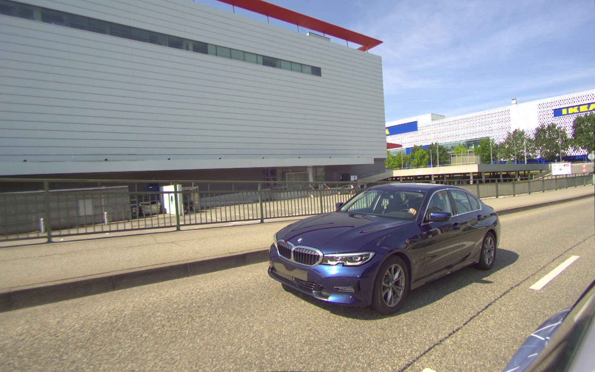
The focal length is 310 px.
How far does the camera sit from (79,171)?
30.4 metres

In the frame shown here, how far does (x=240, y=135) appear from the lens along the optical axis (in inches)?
1820

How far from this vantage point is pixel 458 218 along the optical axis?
4.62m

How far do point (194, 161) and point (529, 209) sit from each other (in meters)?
32.5

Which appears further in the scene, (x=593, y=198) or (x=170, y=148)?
(x=170, y=148)

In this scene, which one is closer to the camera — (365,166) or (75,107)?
(75,107)

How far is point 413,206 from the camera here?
222 inches

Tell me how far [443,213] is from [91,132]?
40451mm

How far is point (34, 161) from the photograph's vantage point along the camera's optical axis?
28.4 m

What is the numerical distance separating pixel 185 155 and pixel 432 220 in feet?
134

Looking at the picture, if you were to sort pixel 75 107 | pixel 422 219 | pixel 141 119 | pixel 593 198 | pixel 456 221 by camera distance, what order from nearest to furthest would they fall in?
pixel 422 219, pixel 456 221, pixel 593 198, pixel 75 107, pixel 141 119

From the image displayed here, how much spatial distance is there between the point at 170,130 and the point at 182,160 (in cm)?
653

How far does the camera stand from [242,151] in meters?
46.3

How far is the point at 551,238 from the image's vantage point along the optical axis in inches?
310

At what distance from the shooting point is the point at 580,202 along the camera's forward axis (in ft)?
54.8

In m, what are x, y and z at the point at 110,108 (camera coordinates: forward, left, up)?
(36.39, 21.69, 8.46)

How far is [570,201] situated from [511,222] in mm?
10692

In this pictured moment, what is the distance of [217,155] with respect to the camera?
43969mm

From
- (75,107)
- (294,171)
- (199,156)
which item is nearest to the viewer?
(75,107)

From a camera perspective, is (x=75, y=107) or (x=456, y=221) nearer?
(x=456, y=221)

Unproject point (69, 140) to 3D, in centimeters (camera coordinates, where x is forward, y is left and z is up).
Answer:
(3403, 2481, 446)

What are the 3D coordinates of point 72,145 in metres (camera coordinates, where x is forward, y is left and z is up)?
(34.14, 24.57, 3.95)

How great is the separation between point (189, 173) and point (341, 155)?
28.5 metres
